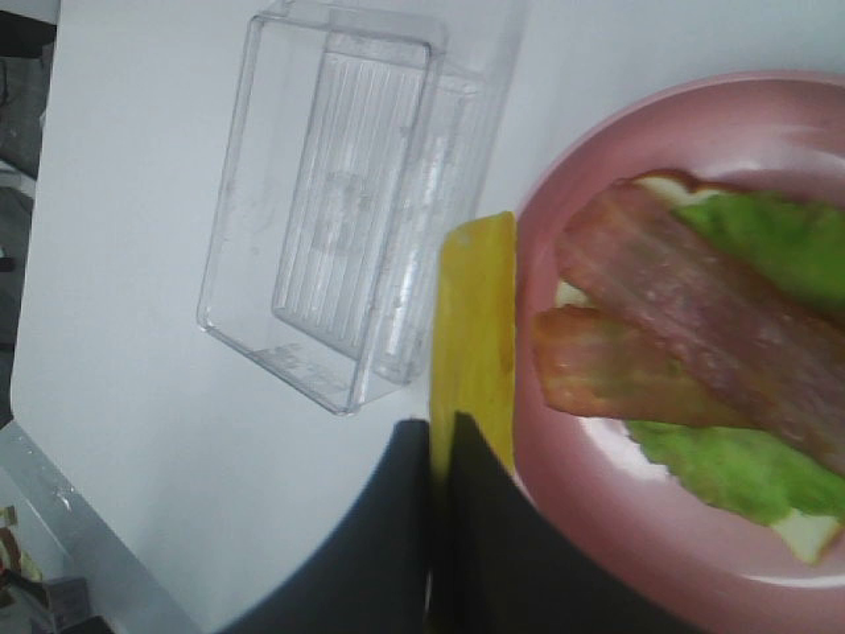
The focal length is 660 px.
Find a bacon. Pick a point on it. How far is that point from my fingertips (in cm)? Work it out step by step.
Where the fingertips would meet: at (423, 463), depth ~ 12.0 cm
Bacon: at (767, 357), depth ~ 22.6 cm
Forward = object depth - fingertip depth = 22.6 - 12.0 = 10.6 cm
Right of the fingertips ~ 11.7 cm
Down from the fingertips ~ -0.9 cm
Total distance = sqrt(forward**2 + right**2 + down**2) = sqrt(10.6**2 + 11.7**2 + (-0.9)**2) = 15.8 cm
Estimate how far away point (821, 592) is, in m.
0.239
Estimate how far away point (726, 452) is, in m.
0.241
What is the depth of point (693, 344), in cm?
24.0
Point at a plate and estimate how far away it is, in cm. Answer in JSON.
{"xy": [761, 131], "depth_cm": 24.8}
